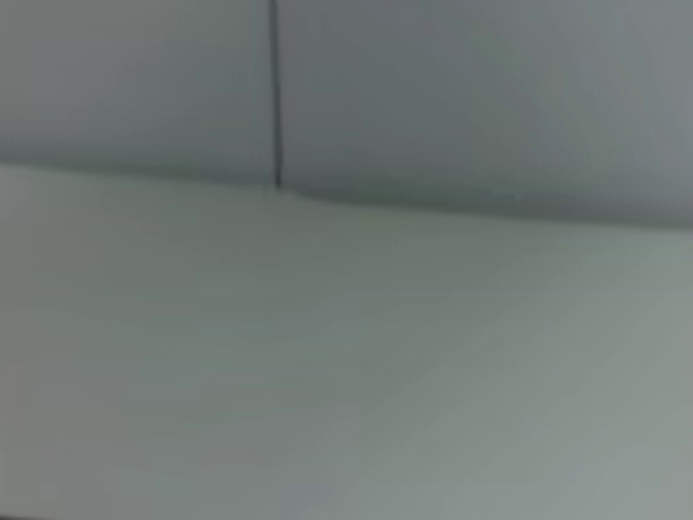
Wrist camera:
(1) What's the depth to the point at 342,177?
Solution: Roughly 978 mm.
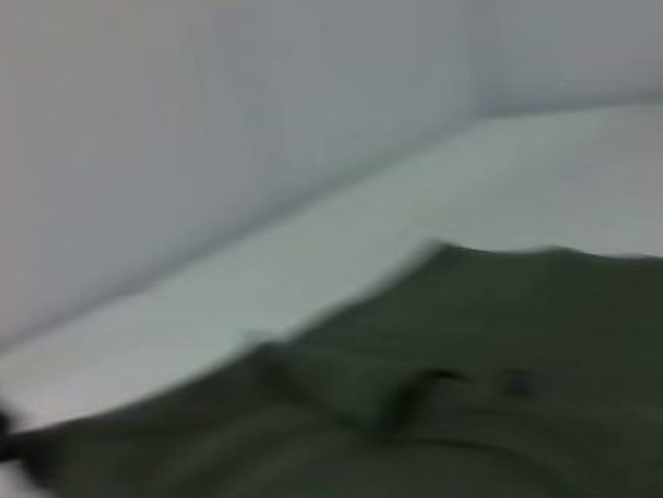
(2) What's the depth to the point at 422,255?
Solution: Roughly 824 mm.
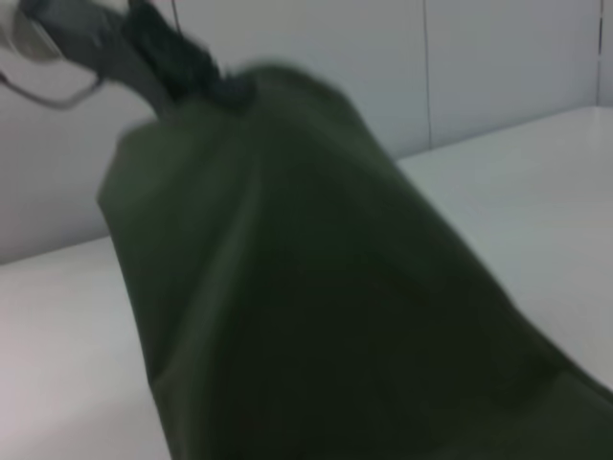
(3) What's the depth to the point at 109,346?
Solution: Roughly 461 mm.
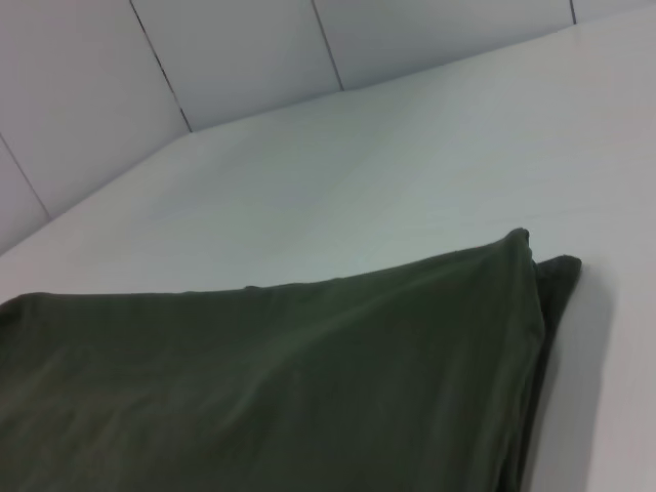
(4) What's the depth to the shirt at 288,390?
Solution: Roughly 355 mm.
